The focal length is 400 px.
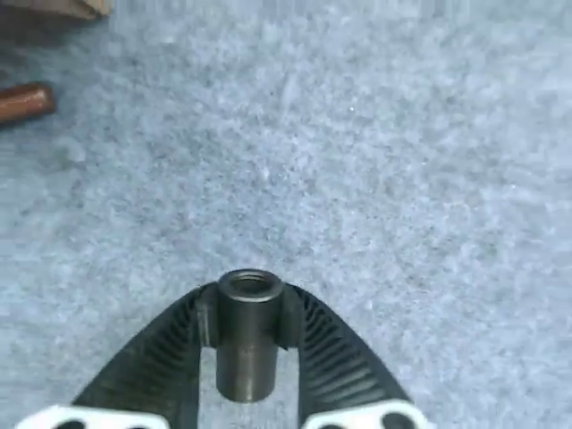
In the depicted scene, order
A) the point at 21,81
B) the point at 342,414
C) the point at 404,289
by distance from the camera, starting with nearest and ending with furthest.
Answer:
1. the point at 342,414
2. the point at 21,81
3. the point at 404,289

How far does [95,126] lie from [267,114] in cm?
5.5

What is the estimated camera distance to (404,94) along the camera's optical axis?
0.135 meters

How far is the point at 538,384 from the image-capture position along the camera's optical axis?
0.162 meters

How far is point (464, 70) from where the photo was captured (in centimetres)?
13.4

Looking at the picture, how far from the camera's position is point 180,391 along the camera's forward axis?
0.082 m

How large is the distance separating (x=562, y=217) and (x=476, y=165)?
3.9cm

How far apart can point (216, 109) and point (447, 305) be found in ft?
0.359

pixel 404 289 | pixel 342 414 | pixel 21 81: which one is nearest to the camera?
pixel 342 414

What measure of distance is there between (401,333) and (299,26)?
0.115 meters

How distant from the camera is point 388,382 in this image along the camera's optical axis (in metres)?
0.085

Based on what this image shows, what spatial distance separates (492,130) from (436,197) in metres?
0.029

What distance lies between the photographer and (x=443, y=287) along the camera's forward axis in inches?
5.95

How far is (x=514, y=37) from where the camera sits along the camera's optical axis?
13.3cm

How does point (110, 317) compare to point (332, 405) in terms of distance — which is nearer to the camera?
point (332, 405)

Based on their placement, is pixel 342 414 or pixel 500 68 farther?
pixel 500 68

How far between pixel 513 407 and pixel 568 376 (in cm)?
2.6

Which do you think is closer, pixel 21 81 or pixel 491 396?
pixel 21 81

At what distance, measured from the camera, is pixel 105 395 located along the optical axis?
0.079 meters

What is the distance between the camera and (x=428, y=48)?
0.132 m

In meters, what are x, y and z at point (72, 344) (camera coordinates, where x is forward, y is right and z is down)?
(0.146, -0.074, 0.049)

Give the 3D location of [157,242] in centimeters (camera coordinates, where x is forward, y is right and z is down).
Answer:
(14.0, -4.2, 1.2)

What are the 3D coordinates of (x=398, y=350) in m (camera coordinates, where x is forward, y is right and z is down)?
(0.155, 0.045, 0.055)
